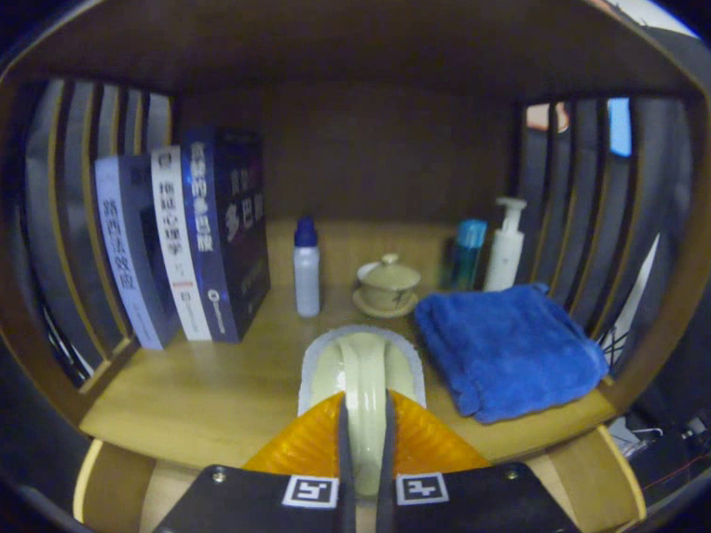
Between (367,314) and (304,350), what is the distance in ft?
0.351

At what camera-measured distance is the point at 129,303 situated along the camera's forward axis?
0.273 metres

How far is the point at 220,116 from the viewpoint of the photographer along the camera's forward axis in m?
0.374

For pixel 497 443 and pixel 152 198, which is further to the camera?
pixel 152 198

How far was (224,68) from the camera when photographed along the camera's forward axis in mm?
280

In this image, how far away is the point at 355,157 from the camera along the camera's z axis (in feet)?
1.376

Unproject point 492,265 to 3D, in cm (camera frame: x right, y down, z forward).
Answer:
(20.1, -0.4, 41.8)

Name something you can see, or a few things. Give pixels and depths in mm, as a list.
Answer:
- blue cap (306, 234): 368 mm
- folded blue terry towel (508, 349): 247 mm
- teal cylindrical bottle (469, 253): 396 mm
- wooden desk (203, 398): 242 mm
- white pump dispenser bottle (508, 244): 395 mm
- saucer (387, 314): 385 mm

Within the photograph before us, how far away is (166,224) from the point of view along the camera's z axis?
273 millimetres

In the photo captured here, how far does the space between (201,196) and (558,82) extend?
0.438 metres

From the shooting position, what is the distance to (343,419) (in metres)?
0.108

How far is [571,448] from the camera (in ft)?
0.735

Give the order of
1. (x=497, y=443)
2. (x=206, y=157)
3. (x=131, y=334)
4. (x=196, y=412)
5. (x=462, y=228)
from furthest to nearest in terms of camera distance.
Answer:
(x=462, y=228) > (x=131, y=334) > (x=206, y=157) > (x=196, y=412) > (x=497, y=443)

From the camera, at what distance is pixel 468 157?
428 millimetres

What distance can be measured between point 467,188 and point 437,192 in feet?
0.168

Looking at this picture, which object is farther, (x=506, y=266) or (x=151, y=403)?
(x=506, y=266)

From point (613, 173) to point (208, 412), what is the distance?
1.682ft

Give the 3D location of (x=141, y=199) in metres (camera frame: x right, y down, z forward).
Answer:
(-0.231, -0.085, 0.262)
